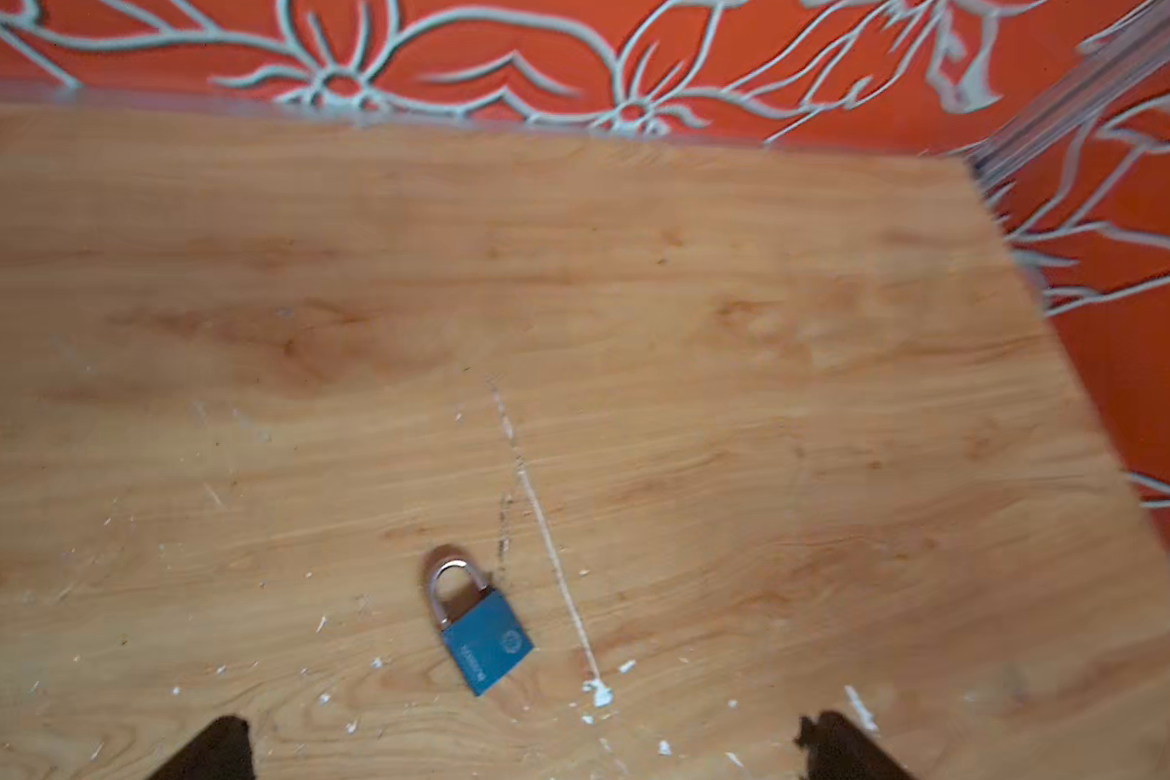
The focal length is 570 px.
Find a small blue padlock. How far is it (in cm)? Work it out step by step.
Location: (487, 639)
Opposite edges: (442, 638), (506, 600)
Apparent size = √((506 − 442)² + (638 − 600)²) = 74 px
True size ≈ 3.6 cm
Distance from the camera = focal length × true size ÷ apparent size = 570 × 3.6 ÷ 74 = 27.7 cm
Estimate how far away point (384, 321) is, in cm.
34.6
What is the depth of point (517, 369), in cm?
36.3
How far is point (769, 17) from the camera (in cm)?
42.6
